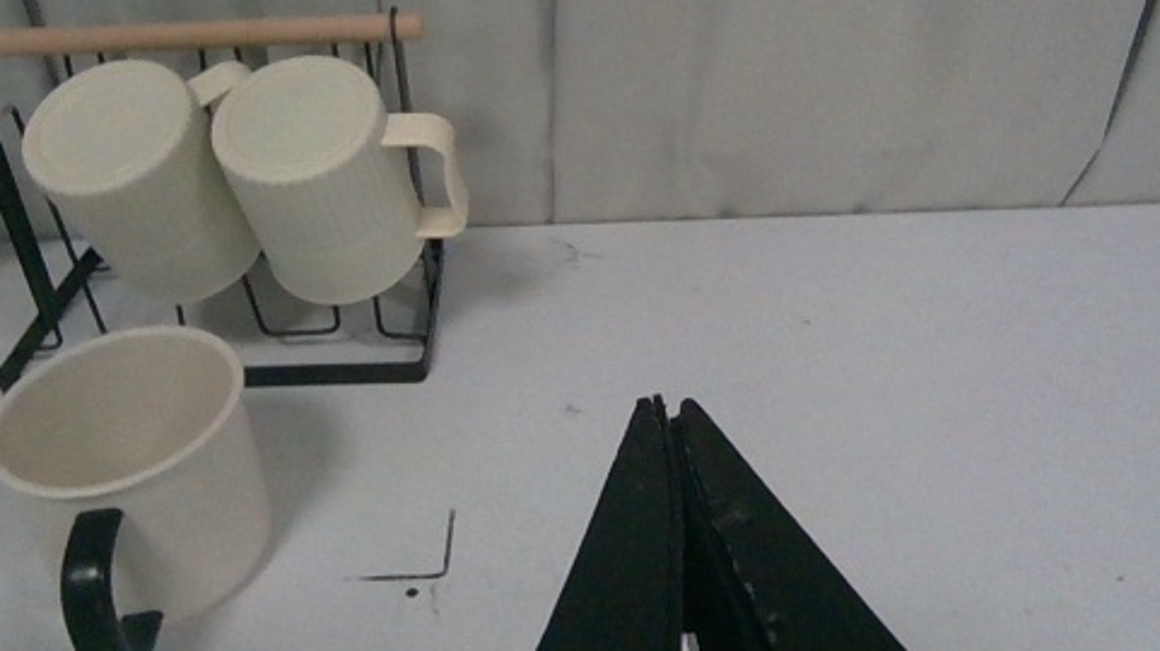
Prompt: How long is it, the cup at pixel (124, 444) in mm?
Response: 116

